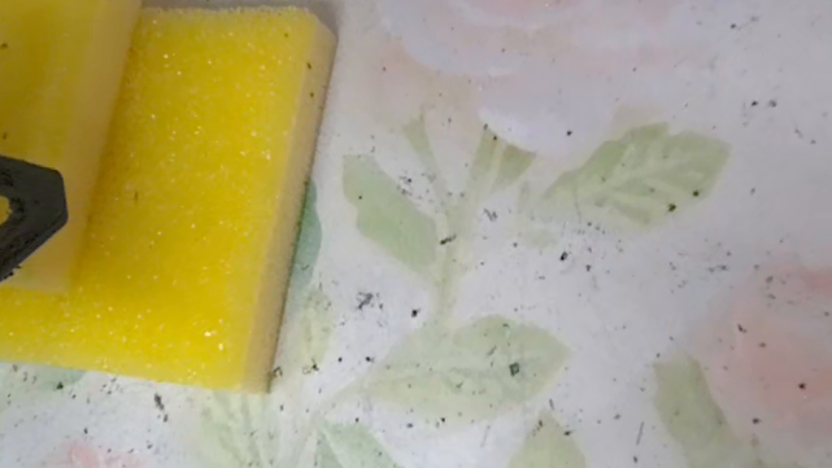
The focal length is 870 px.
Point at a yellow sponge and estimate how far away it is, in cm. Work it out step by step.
Location: (178, 287)
Edge pixels: (104, 371), (175, 10)
Span in pixels = sqrt((175 - 104)^2 + (371 - 10)^2) = 368 px
Physical span ≈ 11.3 cm
Distance from the camera = focal length * physical span / span in pixels = 870 * 11.3 / 368 = 26.7 cm
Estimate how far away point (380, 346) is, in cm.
26.4
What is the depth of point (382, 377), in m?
0.261
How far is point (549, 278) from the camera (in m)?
0.254
